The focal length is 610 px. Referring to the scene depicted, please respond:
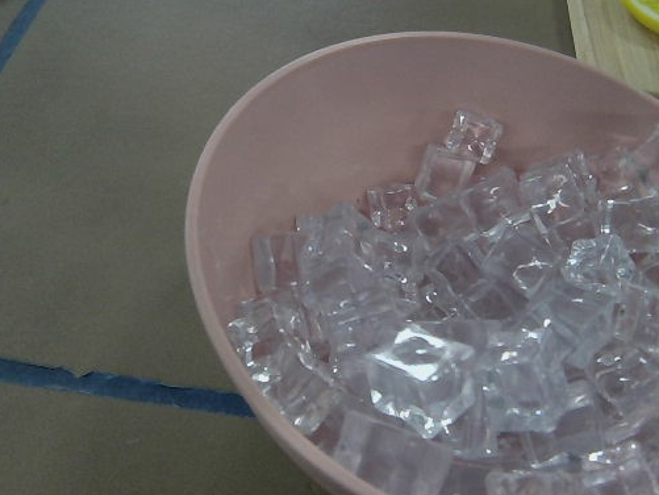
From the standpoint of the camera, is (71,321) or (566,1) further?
(566,1)

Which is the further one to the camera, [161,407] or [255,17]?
[255,17]

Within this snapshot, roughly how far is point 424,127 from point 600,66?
0.583ft

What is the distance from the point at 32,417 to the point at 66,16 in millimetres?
243

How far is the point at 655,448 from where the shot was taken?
0.631 feet

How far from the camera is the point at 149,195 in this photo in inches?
12.10

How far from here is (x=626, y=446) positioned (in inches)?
7.73

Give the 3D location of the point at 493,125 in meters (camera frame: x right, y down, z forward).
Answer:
(0.070, -0.052, 0.256)

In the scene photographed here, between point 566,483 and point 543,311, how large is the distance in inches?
2.56

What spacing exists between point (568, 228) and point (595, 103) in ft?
0.187

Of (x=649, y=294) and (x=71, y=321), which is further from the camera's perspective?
(x=71, y=321)

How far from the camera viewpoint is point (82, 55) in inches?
14.00

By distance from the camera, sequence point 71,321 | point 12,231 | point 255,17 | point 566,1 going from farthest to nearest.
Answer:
point 566,1 → point 255,17 → point 12,231 → point 71,321

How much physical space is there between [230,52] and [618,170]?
0.762 feet

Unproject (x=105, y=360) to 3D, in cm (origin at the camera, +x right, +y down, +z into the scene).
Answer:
(-9.3, 4.7, 26.1)

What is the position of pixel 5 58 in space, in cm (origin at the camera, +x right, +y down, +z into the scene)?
(-18.0, -10.5, 34.9)

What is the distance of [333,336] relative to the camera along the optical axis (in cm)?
20.6

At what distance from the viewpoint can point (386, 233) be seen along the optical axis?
0.243 meters

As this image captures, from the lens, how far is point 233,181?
0.695 feet

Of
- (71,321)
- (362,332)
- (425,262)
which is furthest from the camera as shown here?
(71,321)

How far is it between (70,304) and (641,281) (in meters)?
0.234

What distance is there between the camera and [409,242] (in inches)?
9.62

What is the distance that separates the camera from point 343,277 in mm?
218
